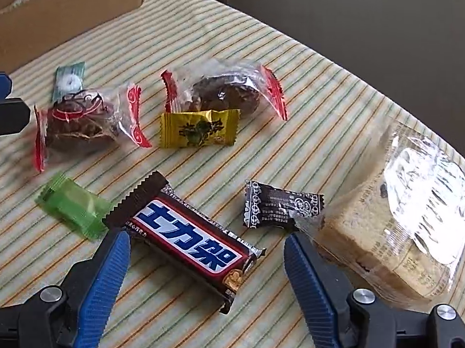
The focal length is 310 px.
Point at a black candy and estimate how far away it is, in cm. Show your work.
Position in the image: (282, 208)
Edges: (282, 227), (285, 190)
Size in the image = √((285 − 282)² + (227 − 190)²) = 37 px
Actual size ≈ 2.1 cm
Distance from the camera = focal length × actual size / size in the image = 310 × 2.1 / 37 = 17.6 cm
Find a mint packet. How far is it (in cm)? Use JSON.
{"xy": [69, 82], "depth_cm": 21.6}
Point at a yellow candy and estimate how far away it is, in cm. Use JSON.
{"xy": [198, 126], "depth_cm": 18.1}
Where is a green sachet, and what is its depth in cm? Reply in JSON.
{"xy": [74, 205], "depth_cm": 16.1}
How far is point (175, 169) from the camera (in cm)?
18.5
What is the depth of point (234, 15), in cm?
28.6
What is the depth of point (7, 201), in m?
0.160
